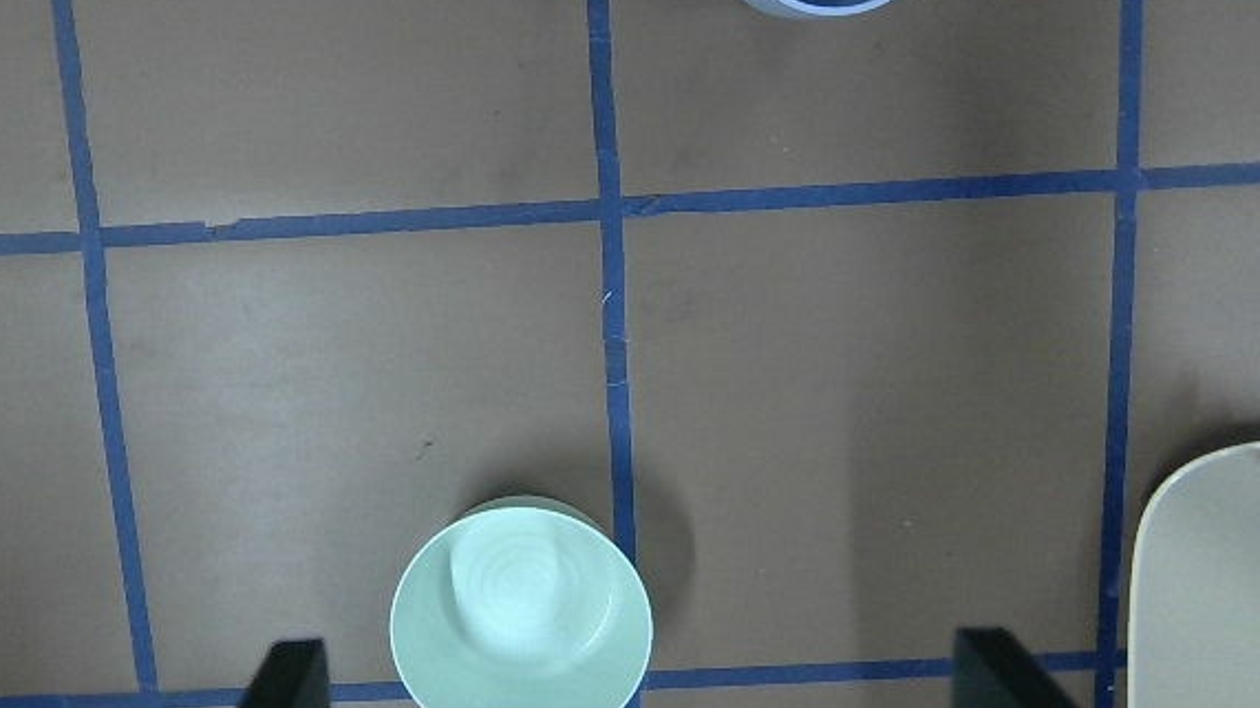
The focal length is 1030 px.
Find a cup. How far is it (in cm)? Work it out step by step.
Location: (521, 612)
Opposite edges: (415, 700), (626, 559)
Size in pixels = √((626 - 415)² + (700 - 559)²) = 254 px
True size ≈ 11.7 cm
Distance = focal length · true size / size in pixels = 1030 · 11.7 / 254 = 47.4 cm
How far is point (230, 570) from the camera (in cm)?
51.2
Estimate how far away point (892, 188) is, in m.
0.47
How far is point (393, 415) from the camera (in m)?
0.50
